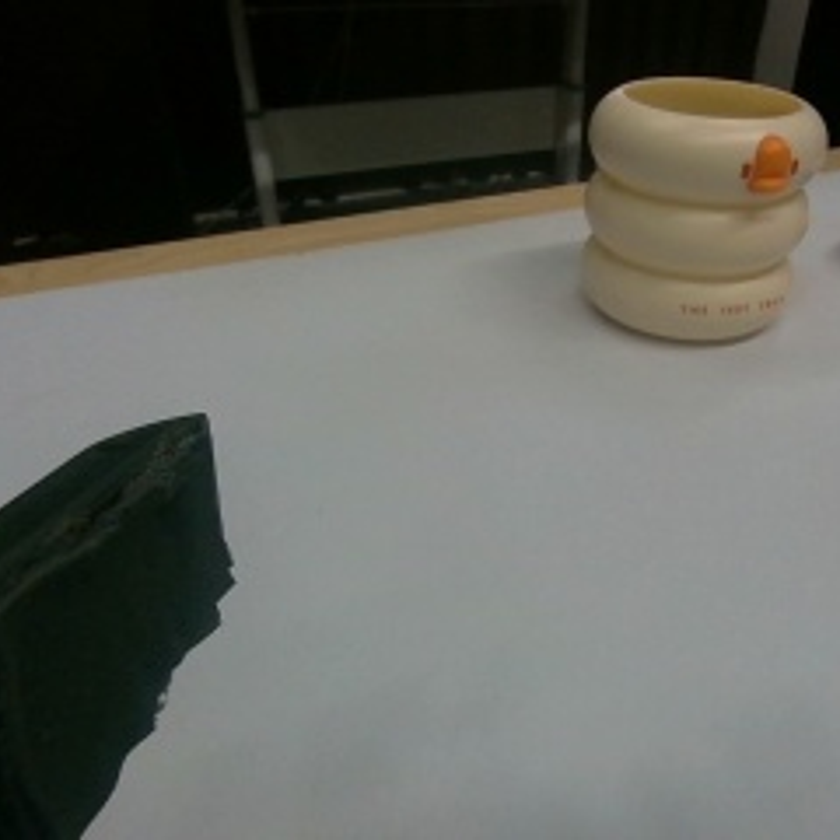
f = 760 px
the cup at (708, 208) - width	9.9 cm
